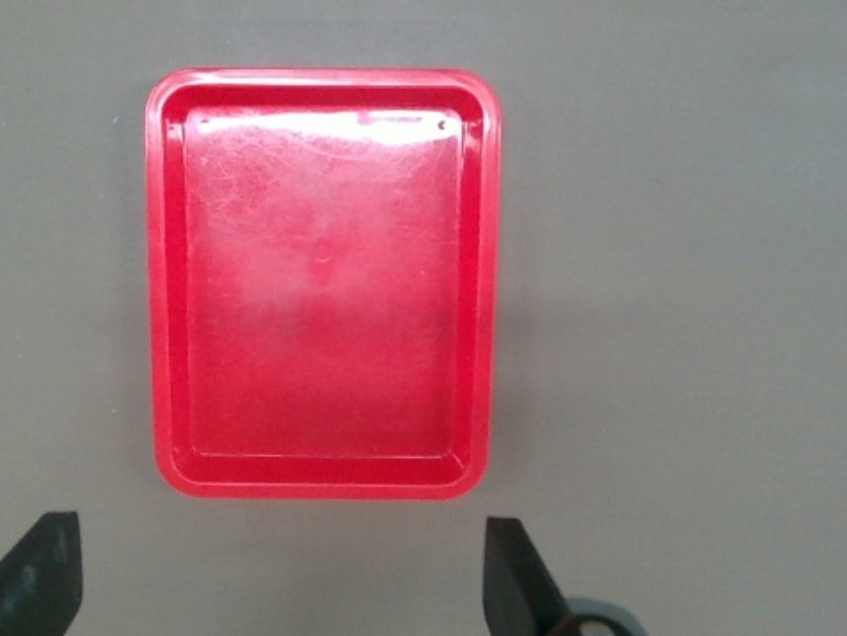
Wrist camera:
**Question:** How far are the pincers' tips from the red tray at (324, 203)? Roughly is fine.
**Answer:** Around 400 mm to the red tray at (324, 203).

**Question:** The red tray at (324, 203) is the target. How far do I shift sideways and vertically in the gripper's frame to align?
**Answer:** It's 6 mm to the right and 77 mm up in the gripper's frame.

